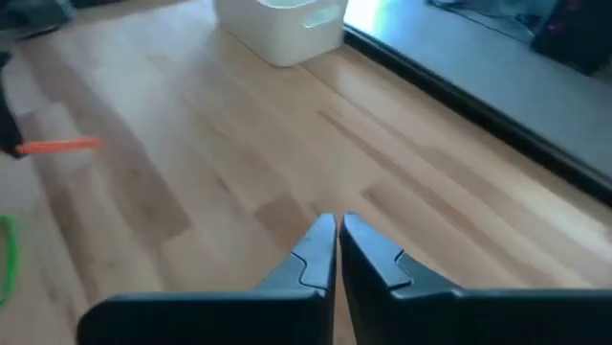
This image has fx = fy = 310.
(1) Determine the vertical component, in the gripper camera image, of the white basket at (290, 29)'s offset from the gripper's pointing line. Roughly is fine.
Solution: Just 9 centimetres up.
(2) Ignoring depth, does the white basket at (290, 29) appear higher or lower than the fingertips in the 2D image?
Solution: The white basket at (290, 29) is higher in the 2D image.
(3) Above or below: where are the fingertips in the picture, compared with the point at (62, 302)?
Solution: The fingertips appear above the point at (62, 302) in the picture.
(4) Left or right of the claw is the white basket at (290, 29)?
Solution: Looks like left.
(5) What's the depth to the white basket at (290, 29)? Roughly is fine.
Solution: About 37 centimetres from the camera.
